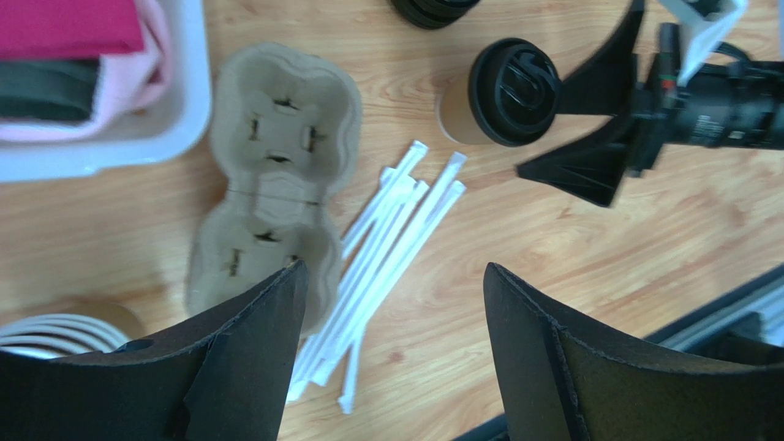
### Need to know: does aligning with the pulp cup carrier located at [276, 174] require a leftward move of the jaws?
Yes

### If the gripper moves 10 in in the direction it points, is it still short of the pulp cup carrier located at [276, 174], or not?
No

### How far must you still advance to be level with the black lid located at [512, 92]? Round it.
About 20 cm

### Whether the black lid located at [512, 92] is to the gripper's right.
Yes

